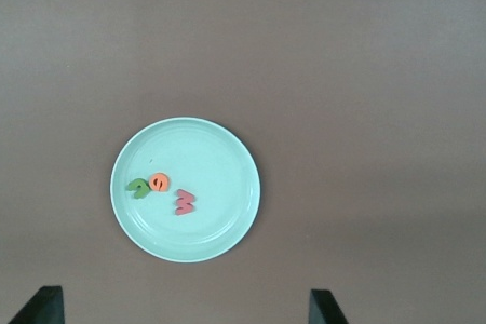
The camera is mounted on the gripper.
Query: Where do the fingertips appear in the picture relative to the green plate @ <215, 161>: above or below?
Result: below
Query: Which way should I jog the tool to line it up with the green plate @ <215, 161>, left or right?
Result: right
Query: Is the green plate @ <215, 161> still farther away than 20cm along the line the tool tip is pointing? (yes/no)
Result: yes
